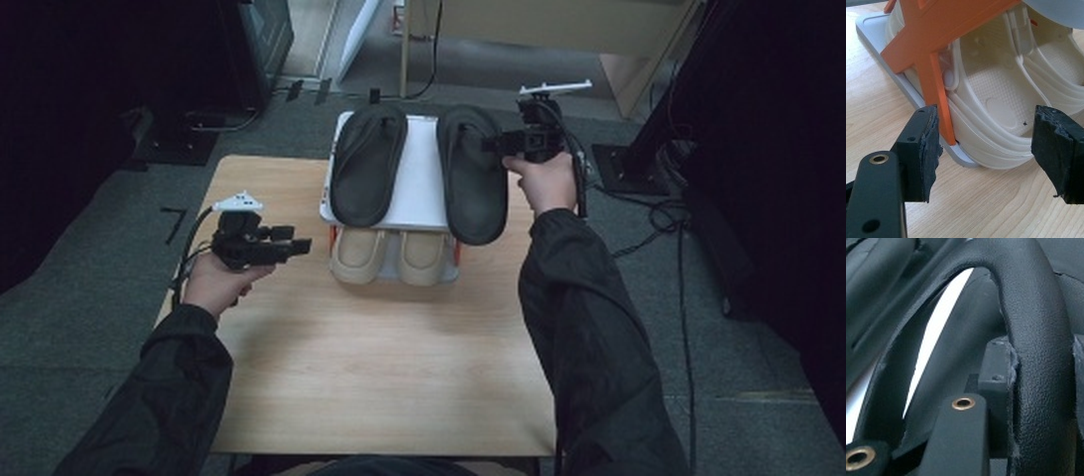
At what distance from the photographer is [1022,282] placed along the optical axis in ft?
0.343

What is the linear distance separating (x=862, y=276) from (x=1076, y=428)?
18.5 cm

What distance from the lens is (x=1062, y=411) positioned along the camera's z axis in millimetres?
84

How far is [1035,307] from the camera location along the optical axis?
9.5 cm

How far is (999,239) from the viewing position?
133 mm

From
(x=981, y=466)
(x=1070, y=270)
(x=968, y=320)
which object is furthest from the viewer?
(x=968, y=320)

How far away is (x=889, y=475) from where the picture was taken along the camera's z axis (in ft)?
0.214

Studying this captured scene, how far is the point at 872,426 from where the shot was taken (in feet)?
0.599

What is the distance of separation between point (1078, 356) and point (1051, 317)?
16mm

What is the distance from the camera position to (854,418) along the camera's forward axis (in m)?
0.231

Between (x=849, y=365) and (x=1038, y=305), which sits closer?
(x=1038, y=305)

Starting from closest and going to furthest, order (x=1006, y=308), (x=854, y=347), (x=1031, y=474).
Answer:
(x=1031, y=474)
(x=1006, y=308)
(x=854, y=347)

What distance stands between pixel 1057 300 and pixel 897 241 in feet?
0.549

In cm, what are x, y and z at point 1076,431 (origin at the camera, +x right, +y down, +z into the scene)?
(3.6, 2.4, 8.7)

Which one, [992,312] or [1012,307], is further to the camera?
[992,312]

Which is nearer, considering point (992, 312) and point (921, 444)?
point (921, 444)

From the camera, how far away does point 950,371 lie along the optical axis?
180 mm

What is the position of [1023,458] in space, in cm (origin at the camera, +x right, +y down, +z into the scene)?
(1.7, 3.0, 8.2)

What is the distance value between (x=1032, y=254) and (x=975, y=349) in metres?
0.074

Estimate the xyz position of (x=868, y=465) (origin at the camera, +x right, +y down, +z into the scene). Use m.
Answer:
(-0.019, 0.022, 0.063)

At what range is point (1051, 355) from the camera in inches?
3.46

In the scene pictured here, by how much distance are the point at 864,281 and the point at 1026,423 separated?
0.174 m
